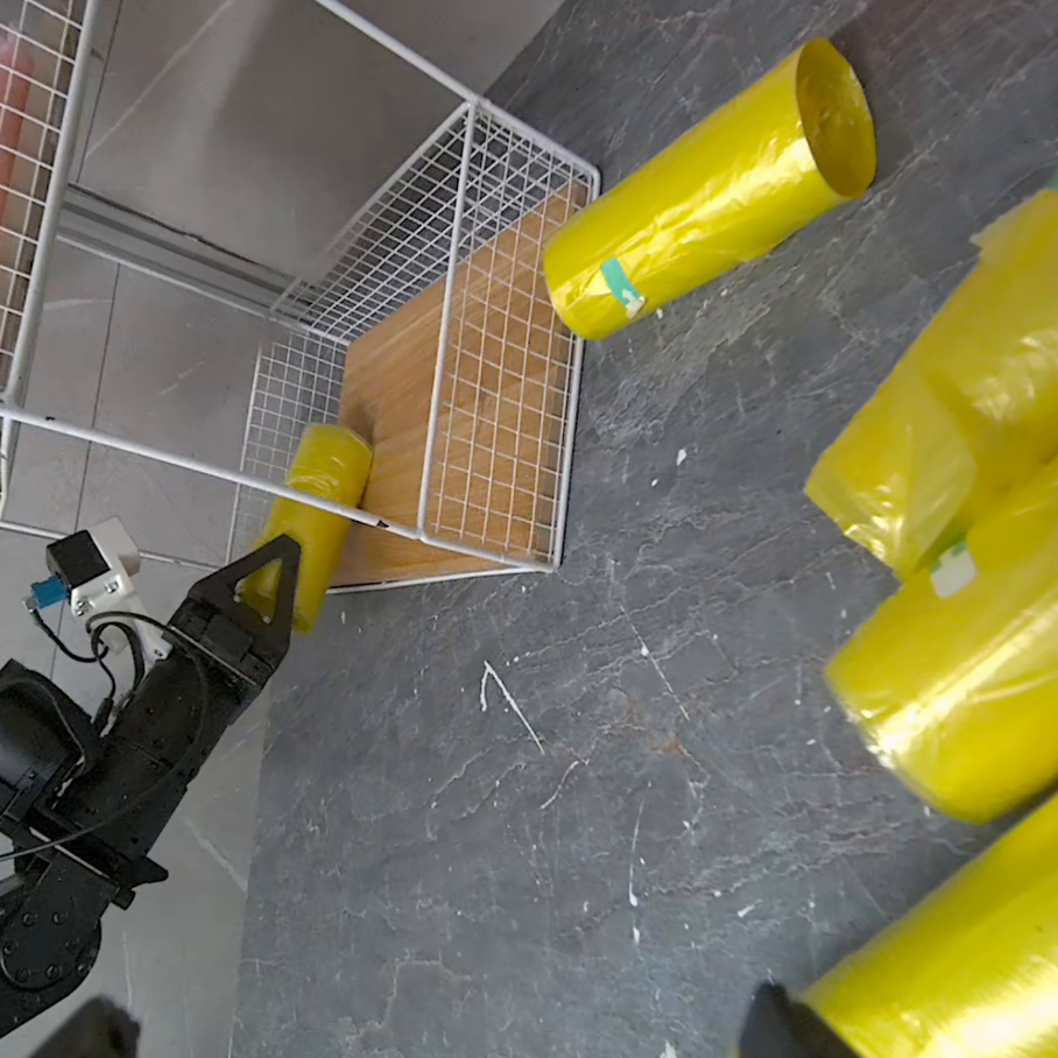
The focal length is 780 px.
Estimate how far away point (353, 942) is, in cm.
50.6
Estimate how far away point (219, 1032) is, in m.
0.731
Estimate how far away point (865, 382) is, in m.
0.266
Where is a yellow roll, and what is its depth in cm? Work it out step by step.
Position in the image: (778, 156)
Edges: (671, 146), (754, 258)
Size in the image = √((754 - 671)² + (258 - 146)²) = 139 px
Actual size ≈ 5.0 cm
Depth = focal length · actual size / size in the image = 780 · 5.0 / 139 = 28.1 cm
